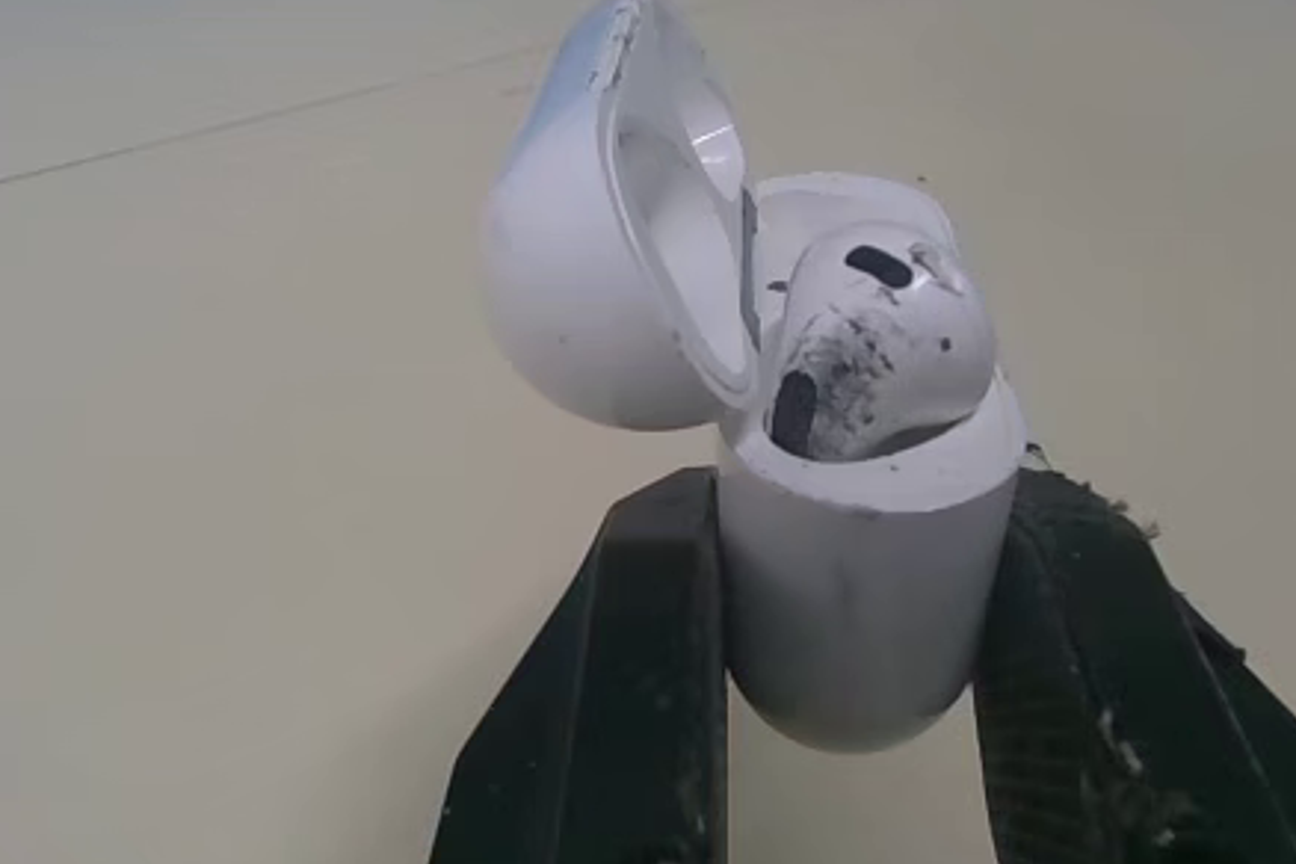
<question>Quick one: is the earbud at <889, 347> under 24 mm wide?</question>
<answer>Yes</answer>
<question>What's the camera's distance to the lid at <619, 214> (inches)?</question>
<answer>2.6 in</answer>
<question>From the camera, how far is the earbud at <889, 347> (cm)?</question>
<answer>7.1 cm</answer>
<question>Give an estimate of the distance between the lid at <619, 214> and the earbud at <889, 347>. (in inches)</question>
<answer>0.7 in</answer>
